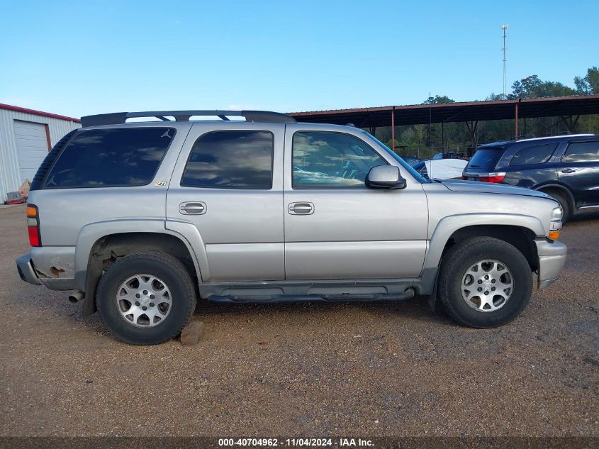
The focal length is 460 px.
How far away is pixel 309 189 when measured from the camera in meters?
3.94

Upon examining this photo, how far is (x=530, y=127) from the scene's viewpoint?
43906 millimetres

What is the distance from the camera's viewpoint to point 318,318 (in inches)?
178

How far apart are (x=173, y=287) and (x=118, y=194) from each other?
90 cm

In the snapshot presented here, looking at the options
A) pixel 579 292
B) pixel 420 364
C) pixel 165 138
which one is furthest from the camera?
pixel 579 292

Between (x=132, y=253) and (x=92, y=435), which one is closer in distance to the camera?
(x=92, y=435)

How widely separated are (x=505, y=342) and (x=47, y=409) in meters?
3.45

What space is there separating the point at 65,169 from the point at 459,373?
141 inches

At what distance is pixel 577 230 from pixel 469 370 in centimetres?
680

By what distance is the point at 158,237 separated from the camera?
402 cm

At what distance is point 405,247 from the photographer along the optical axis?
3.95m

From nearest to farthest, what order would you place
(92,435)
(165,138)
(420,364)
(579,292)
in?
(92,435) → (420,364) → (165,138) → (579,292)

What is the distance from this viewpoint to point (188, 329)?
4062mm

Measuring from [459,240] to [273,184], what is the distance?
1.79 meters

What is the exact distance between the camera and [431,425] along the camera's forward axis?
8.81ft

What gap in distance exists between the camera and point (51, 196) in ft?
12.6

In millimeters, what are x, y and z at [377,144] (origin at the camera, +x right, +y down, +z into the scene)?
(704, -723, 4137)

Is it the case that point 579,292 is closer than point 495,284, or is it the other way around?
point 495,284

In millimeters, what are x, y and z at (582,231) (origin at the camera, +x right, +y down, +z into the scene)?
(5311, 133, 8609)

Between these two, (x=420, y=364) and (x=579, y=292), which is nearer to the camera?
(x=420, y=364)

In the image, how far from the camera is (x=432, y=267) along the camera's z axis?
4008 millimetres

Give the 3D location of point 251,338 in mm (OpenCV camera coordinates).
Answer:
(-429, 1015, 4078)

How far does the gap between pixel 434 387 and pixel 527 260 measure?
1.68 meters
